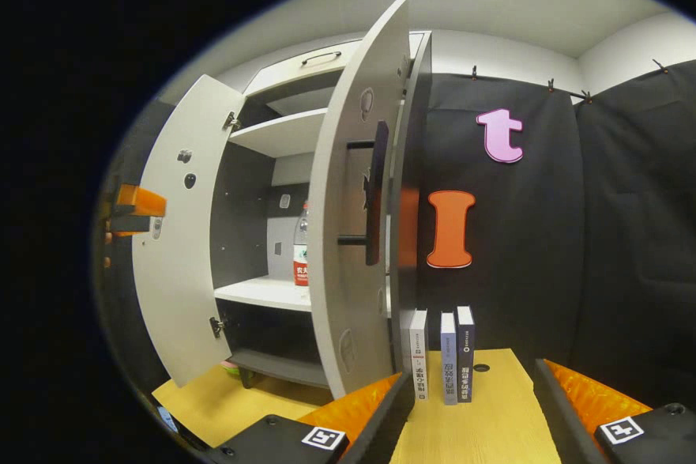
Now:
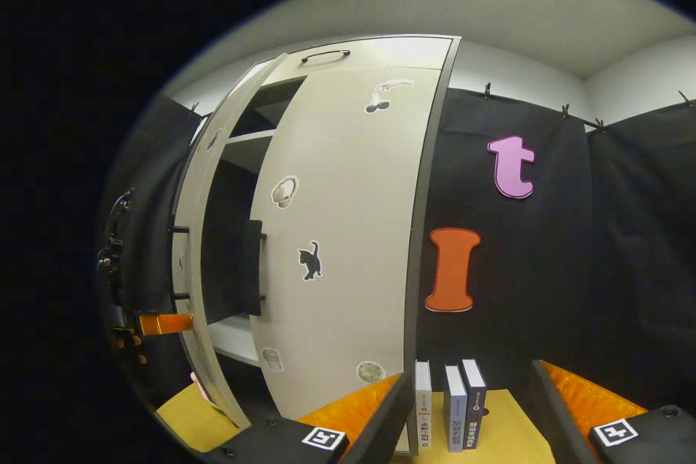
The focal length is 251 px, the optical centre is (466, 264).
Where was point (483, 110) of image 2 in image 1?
[472, 89]
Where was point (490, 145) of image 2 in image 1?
[479, 118]
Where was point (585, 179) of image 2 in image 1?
[574, 144]
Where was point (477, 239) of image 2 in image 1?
[472, 200]
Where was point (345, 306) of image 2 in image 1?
hidden
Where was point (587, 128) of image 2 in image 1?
[574, 99]
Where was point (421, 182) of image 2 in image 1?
[403, 138]
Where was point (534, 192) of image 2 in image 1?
[524, 156]
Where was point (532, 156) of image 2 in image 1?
[519, 126]
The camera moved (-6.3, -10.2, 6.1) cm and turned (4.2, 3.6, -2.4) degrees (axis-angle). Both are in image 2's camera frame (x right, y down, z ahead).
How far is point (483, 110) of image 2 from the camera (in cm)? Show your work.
Match in image 1: (472, 89)
Lens distortion: too large to triangulate
Depth ≈ 84.9 cm
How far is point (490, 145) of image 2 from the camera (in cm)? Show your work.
Match in image 1: (479, 118)
Lens distortion: too large to triangulate
Depth ≈ 85.0 cm
